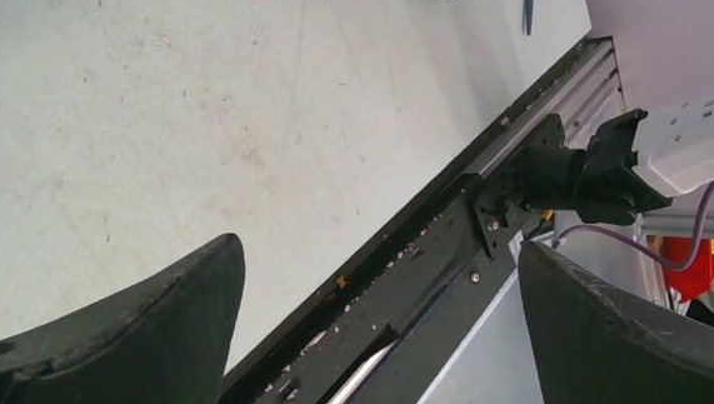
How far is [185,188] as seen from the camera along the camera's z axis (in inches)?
12.47

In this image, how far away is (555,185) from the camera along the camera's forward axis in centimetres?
51.8

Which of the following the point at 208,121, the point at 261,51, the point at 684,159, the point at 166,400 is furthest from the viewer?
the point at 684,159

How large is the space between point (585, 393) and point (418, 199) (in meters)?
0.37

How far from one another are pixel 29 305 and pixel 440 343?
1.060 ft

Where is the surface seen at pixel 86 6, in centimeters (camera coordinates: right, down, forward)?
(-13.7, -10.0, 27.7)

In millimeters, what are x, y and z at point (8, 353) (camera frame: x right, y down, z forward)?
(-47, 20, 75)

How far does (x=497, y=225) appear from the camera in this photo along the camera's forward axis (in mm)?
516

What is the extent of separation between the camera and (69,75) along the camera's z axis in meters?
0.27

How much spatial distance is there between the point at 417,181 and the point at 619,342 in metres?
0.38

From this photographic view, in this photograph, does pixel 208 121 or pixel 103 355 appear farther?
pixel 208 121

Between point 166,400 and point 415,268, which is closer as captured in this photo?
point 166,400

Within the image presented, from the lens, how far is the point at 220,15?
1.076ft

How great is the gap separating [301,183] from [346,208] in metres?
0.05

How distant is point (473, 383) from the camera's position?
0.52m

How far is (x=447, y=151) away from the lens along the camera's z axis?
48.7cm

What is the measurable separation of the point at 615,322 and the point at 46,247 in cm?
26.6

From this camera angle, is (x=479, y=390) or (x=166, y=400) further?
(x=479, y=390)

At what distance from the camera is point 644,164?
1.394ft

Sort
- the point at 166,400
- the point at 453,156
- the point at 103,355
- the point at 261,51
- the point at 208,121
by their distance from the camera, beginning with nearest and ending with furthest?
the point at 103,355 → the point at 166,400 → the point at 208,121 → the point at 261,51 → the point at 453,156

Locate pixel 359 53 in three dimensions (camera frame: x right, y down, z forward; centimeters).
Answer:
(0.2, -11.4, 40.8)

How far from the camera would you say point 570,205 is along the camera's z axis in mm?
510

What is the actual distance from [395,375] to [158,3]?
321 mm
